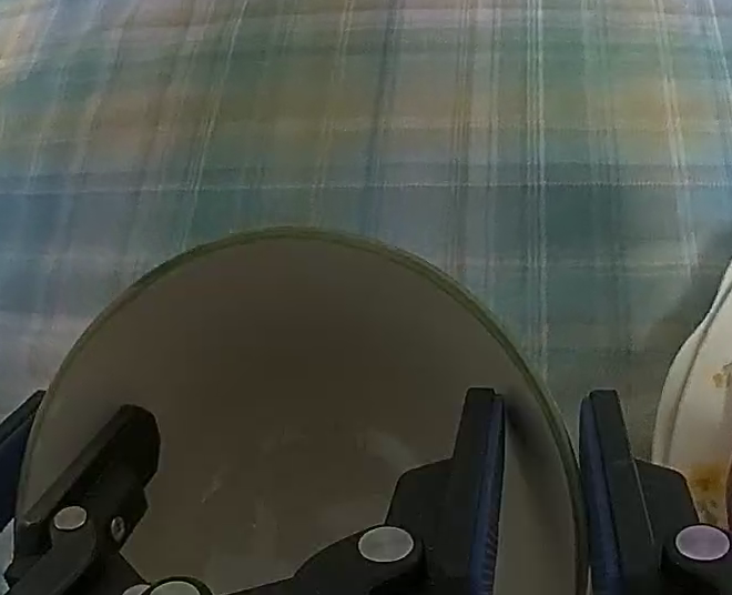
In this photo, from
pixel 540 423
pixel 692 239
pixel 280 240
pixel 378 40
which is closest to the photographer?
pixel 540 423

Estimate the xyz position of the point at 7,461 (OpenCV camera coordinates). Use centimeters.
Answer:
(-8.7, 3.9, 14.4)

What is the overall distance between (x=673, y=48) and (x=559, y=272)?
0.106 metres

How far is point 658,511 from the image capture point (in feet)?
0.270

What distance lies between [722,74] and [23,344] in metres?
0.290

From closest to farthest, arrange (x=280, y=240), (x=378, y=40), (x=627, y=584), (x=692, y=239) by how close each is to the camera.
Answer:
(x=627, y=584) → (x=280, y=240) → (x=692, y=239) → (x=378, y=40)

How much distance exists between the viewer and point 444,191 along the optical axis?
0.756 feet

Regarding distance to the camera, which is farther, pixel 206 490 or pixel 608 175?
pixel 608 175

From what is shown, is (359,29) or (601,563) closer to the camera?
(601,563)

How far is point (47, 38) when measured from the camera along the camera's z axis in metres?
0.303

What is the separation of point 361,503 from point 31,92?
0.831 feet

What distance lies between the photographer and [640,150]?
22.1cm

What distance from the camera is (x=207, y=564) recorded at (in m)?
0.159

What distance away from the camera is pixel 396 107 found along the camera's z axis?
246 mm

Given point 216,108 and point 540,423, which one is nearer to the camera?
point 540,423

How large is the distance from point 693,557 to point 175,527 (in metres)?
0.126

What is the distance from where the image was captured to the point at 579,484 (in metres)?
0.103

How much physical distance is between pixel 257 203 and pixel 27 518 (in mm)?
147

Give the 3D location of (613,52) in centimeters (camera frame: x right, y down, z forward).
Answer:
(9.2, -9.4, 23.6)

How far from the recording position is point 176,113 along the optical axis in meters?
0.266

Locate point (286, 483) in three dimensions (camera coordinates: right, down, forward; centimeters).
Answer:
(-2.0, 4.4, 16.1)

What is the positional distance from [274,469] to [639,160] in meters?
0.158

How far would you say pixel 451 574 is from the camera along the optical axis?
0.075 metres
